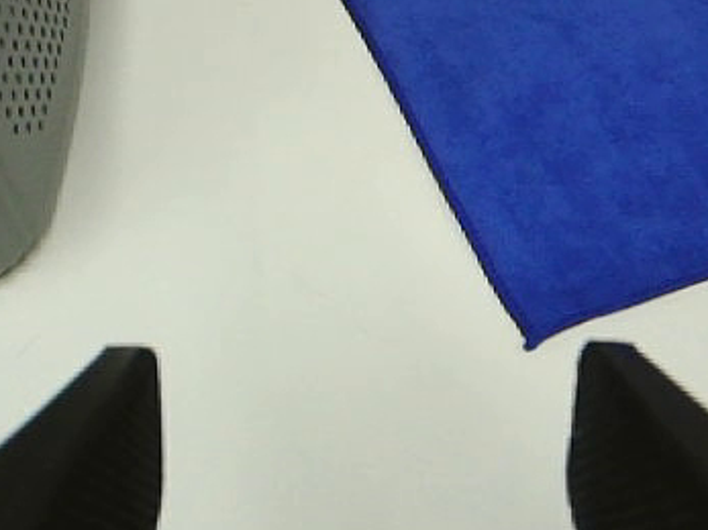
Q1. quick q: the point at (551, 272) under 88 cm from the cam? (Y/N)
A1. Y

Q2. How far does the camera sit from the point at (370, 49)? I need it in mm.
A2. 522 mm

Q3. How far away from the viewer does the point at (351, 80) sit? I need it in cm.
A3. 51.0 cm

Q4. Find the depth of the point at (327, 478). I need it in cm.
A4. 39.4 cm

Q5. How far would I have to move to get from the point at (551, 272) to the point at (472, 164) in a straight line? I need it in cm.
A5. 6.9 cm

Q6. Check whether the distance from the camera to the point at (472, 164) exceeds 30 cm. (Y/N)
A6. Y

